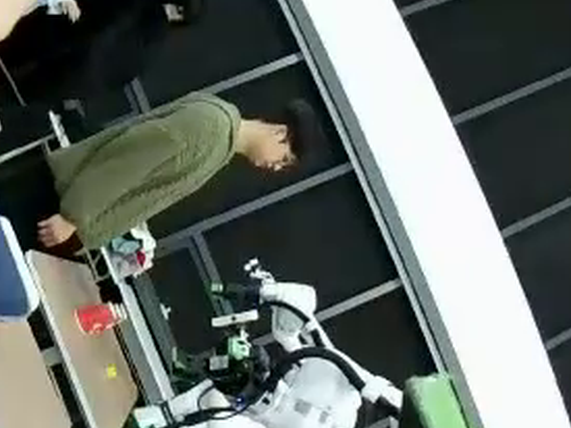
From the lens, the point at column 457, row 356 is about 5.358 m away.
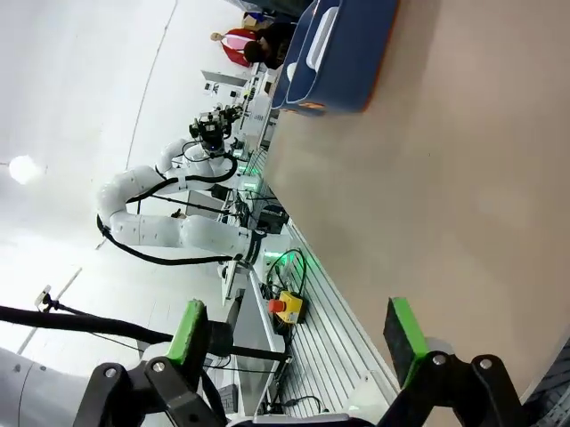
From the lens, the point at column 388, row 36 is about 0.446 m away.
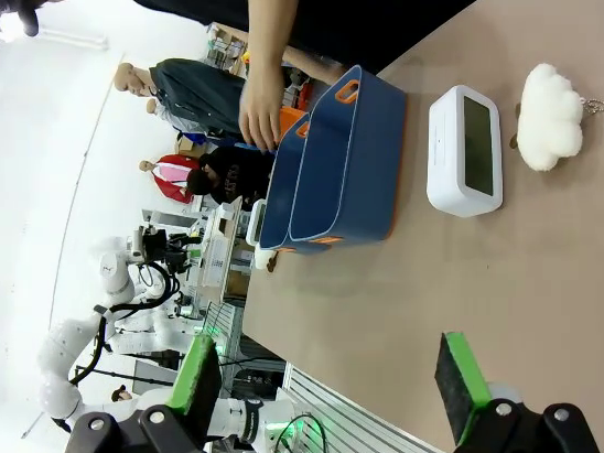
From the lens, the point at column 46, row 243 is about 4.562 m away.
